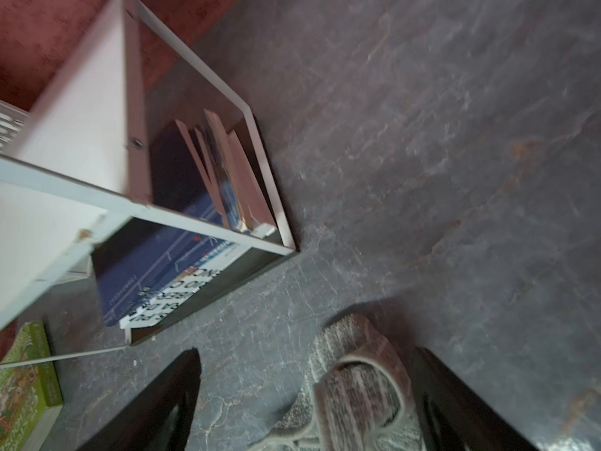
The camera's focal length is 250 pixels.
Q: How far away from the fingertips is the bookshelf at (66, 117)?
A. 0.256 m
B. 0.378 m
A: A
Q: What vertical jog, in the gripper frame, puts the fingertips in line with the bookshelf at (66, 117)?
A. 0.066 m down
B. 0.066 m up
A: B
